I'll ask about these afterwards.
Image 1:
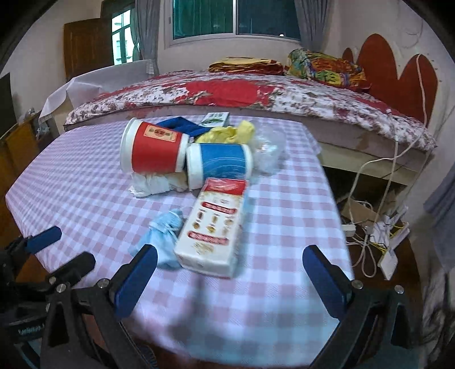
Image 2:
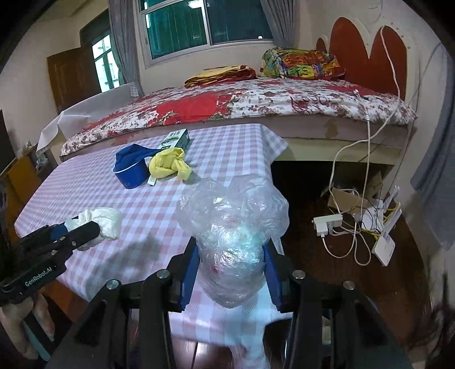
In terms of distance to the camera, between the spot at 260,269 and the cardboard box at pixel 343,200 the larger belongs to the cardboard box at pixel 343,200.
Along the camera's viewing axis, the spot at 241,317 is 13.8 centimetres out.
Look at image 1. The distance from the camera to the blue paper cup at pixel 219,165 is 21.4 centimetres.
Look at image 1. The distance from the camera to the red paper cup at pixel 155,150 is 18.9 centimetres.
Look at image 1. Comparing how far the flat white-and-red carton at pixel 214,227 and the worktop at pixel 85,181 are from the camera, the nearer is the flat white-and-red carton.
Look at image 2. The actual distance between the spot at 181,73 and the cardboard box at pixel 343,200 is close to 217.1 centimetres.
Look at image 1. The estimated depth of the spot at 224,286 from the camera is 14.9 centimetres.
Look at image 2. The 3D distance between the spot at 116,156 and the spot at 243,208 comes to 34.8 centimetres.
